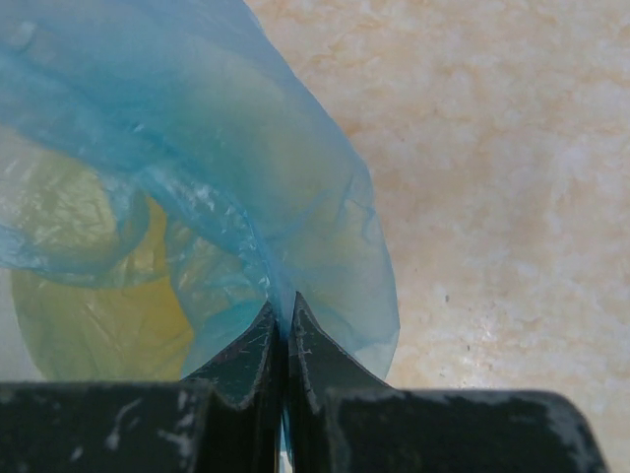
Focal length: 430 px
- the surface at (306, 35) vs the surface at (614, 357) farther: The surface at (306, 35).
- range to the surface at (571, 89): 45.7 cm.
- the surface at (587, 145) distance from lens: 45.1 cm.
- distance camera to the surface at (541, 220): 45.4 cm.
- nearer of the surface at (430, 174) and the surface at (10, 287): The surface at (10, 287).
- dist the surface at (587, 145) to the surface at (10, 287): 51.0 cm.
